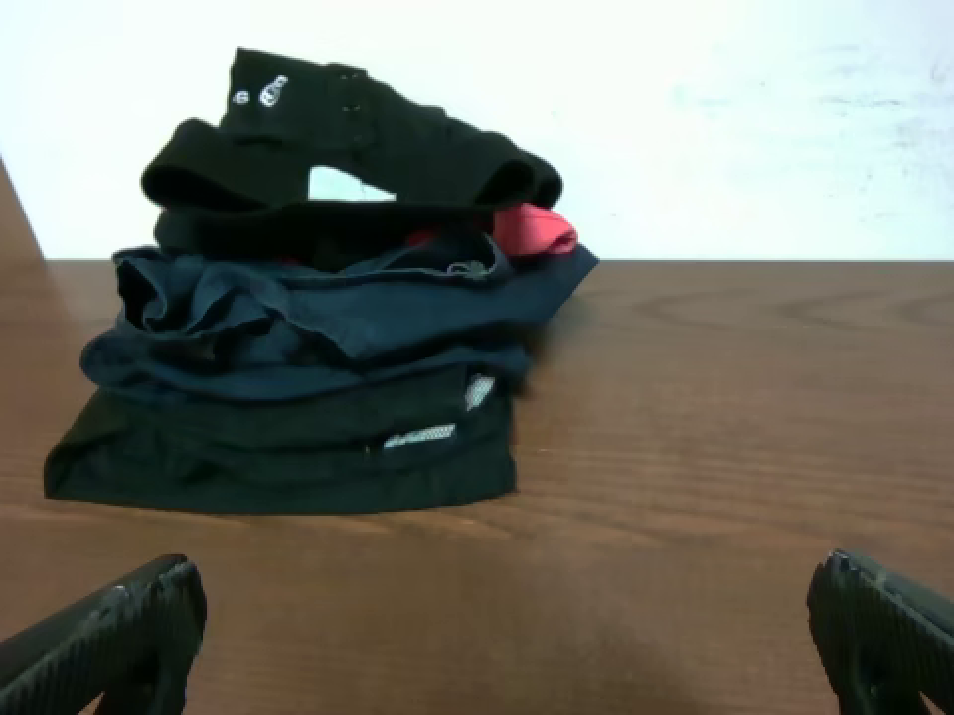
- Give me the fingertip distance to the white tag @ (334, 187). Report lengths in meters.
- About 0.298 m
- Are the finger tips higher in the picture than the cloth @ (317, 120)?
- No
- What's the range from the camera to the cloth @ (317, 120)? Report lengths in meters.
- About 0.408 m
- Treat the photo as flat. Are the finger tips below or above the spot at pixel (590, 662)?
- Above
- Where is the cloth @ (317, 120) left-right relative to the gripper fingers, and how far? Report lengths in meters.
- Left: 0.123 m
